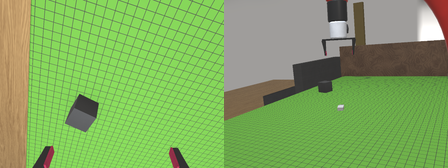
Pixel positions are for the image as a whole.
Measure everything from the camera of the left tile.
Operator: Is the block within a radius of 20 cm around the gripper fingertips?
Robot: yes
